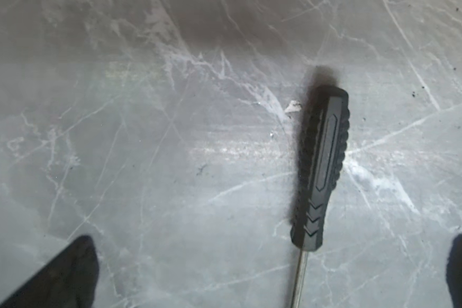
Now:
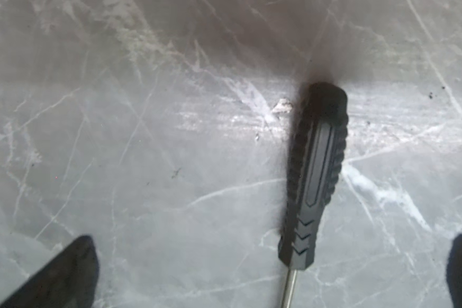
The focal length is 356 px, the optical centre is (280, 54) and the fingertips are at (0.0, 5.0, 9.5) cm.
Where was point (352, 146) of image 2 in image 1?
[351, 139]
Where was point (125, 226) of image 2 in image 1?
[152, 223]
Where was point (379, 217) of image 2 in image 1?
[375, 204]
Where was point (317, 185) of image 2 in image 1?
[326, 171]
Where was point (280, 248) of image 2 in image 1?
[292, 236]
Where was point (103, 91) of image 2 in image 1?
[140, 98]
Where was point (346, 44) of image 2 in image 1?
[345, 53]
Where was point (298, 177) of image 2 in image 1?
[309, 165]
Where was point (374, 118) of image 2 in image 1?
[369, 114]
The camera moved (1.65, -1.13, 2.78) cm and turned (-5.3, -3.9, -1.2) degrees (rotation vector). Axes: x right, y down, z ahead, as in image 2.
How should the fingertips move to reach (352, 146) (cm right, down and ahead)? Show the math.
In image 1: (351, 139)
Lens distortion: small
With the camera's turn undone = (351, 139) rotated by (5.3, 3.9, 1.2) degrees = (374, 108)
Disparity in y = 108 - 146 = -38 px
Pixels from centre = 108 - 54 = 54 px
Depth = (focal length * move down - pixels from centre * move ahead) / disparity = (356 * (-1.13) - 54 * 2.78) / (-38) = (-402.28 - 150.12) / (-38) = -552.4 / (-38) = 14.5 cm
Right of the camera ~ 2.9 cm
Down from the camera ~ 3.5 cm
Offset = (right, down, depth) - fingertips = (2.9, 3.5, 14.5) - (0.0, 5.0, 9.5) = (2.9, -1.5, 5.0) cm
Between the fingers? no
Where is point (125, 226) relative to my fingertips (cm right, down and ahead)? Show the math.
In image 1: (152, 223)
Lens distortion: small
With the camera's turn undone = (152, 223) rotated by (5.3, 3.9, 1.2) degrees = (180, 179)
Disparity in x = 180 - 125 = 55 px
Pixels from centre = 180 - 280 = -100 px
Depth = (focal length * move right - pixels from centre * move ahead) / disparity = (356 * 1.65 - (-100) * 2.78) / 55 = (587.4 - (-278)) / 55 = 865.4 / 55 = 15.7 cm
Right of the camera ~ -6.8 cm
Down from the camera ~ 7.1 cm
Offset = (right, down, depth) - fingertips = (-6.8, 7.1, 15.7) - (0.0, 5.0, 9.5) = (-6.8, 2.1, 6.2) cm
Between the fingers? no
